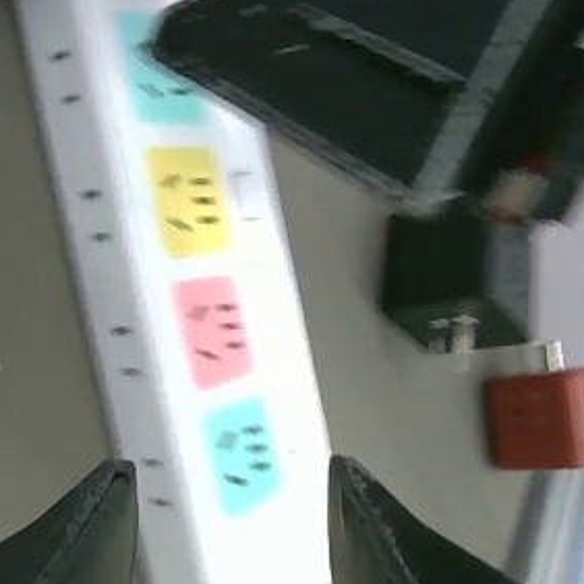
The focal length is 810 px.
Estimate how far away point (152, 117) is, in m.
0.25
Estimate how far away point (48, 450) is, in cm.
24.1
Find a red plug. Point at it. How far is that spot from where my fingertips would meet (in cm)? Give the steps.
Where the fingertips would meet: pixel (228, 476), depth ≈ 14.9 cm
Red plug: pixel (547, 423), depth ≈ 46.3 cm
Ahead = object depth − fingertip depth = 46.3 − 14.9 = 31.4 cm
Right of the fingertips ≈ 18.5 cm
Down from the fingertips ≈ 1.0 cm
Distance = √(ahead² + right² + down²) = √(31.4² + 18.5² + 1.0²) = 36.5 cm
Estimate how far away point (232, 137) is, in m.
0.28
